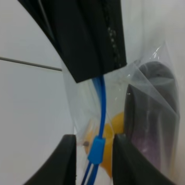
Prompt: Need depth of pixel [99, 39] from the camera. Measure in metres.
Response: 0.092

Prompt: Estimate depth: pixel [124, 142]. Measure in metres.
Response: 0.108

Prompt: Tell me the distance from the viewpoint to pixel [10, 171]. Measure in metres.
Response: 0.380

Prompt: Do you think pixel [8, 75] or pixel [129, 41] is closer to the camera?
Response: pixel [129, 41]

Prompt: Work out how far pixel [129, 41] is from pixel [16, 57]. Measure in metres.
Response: 0.241

